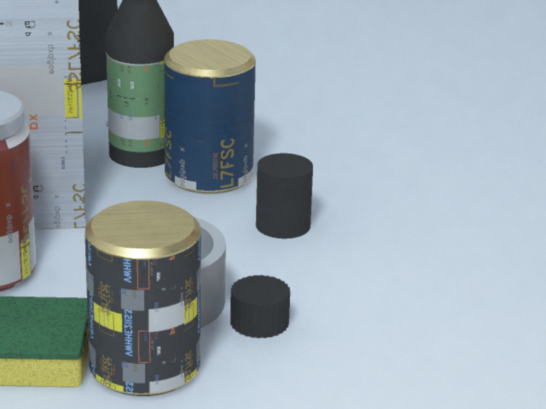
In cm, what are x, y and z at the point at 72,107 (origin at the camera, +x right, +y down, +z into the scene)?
(-15.0, -7.3, 115.8)

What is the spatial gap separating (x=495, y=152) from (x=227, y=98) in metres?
0.266

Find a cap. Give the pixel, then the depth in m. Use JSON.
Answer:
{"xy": [259, 306], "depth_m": 1.059}

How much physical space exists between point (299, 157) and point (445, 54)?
0.395m

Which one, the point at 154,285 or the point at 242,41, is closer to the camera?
the point at 154,285

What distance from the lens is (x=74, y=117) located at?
116.1cm

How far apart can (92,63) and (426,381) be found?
0.562 metres

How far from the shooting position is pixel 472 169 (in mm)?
1318

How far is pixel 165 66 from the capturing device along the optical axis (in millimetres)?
1235

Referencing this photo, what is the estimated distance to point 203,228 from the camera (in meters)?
1.111

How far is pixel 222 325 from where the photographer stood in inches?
42.72

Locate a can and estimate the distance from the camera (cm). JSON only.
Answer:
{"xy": [143, 296], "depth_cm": 96.5}

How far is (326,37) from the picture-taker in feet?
5.206

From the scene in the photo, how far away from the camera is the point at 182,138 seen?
124.3cm

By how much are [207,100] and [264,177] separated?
0.086 m

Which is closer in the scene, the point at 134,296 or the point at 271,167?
the point at 134,296

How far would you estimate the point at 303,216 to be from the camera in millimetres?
1198

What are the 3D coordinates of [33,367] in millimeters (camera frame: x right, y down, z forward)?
(-156, 106, 1002)

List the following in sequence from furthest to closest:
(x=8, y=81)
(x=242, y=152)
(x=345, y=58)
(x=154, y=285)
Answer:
(x=345, y=58), (x=242, y=152), (x=8, y=81), (x=154, y=285)
